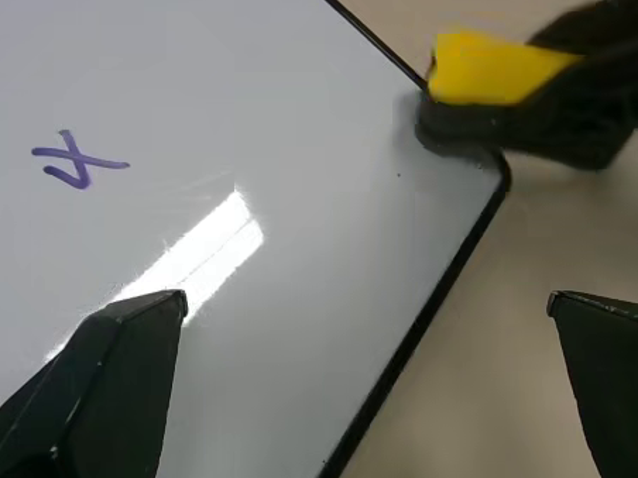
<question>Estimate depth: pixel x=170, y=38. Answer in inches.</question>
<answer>~6.6 inches</answer>
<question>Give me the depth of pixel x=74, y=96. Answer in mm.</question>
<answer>~146 millimetres</answer>
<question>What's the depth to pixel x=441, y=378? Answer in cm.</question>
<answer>~15.8 centimetres</answer>
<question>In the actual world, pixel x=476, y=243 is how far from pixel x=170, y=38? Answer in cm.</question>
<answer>~11.5 centimetres</answer>
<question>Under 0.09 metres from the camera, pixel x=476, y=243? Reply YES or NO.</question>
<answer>NO</answer>
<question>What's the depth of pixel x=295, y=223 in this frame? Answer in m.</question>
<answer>~0.156 metres</answer>
